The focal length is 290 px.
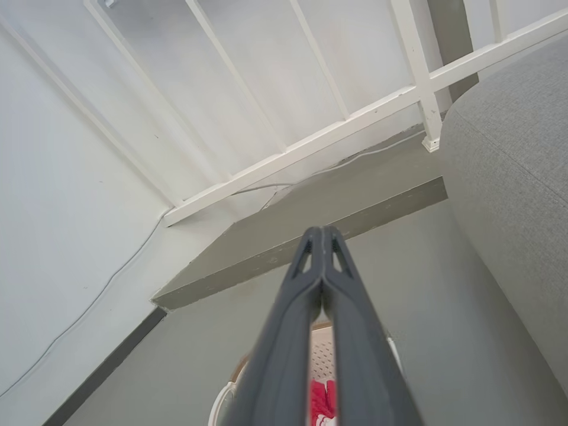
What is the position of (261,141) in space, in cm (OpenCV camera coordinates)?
(-7.8, -25.7, 105.3)

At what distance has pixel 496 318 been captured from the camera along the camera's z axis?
44.3 cm

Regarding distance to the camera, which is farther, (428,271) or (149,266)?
(149,266)

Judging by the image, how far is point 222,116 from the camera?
100.9cm

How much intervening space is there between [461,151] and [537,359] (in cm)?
31.8

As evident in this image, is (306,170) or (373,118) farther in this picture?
(306,170)

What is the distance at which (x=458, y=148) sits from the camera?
0.371 meters

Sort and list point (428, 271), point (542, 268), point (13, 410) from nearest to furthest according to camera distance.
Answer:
point (542, 268)
point (428, 271)
point (13, 410)

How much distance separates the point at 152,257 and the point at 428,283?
814 millimetres

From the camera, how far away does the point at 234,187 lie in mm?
880

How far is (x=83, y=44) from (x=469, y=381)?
1.128 meters

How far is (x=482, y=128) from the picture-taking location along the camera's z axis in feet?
1.076

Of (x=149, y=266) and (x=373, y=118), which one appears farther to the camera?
(x=149, y=266)

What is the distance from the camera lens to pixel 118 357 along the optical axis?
0.944 m

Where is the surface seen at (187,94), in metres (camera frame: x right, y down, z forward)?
(-0.311, -0.383, 0.961)

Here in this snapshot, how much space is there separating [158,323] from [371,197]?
2.642ft

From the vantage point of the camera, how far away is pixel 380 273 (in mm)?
644

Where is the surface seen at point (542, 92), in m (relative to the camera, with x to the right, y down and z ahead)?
(0.278, -0.130, 0.279)

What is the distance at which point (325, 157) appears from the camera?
1.018 m

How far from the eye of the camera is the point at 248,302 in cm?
82.7

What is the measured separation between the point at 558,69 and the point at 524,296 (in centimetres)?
25.6

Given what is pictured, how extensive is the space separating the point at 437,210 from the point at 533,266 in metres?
0.465

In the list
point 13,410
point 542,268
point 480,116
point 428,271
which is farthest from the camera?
point 13,410
